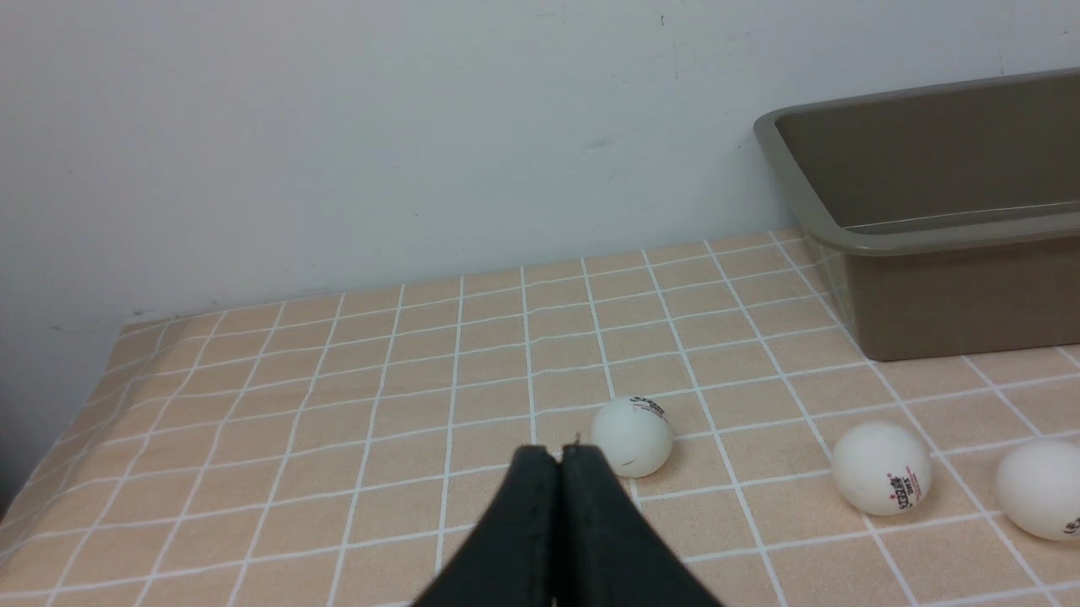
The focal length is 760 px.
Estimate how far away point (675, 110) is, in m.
0.538
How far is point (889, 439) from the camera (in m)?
0.310
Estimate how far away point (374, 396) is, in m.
0.458
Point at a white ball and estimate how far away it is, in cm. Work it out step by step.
Pixel: (882, 473)
Edges: (882, 422), (882, 515)
Span in pixels = 515 - 422 = 93 px
Actual span ≈ 3.7 cm
Distance = focal length × actual span / span in pixels = 760 × 3.7 / 93 = 30.2 cm
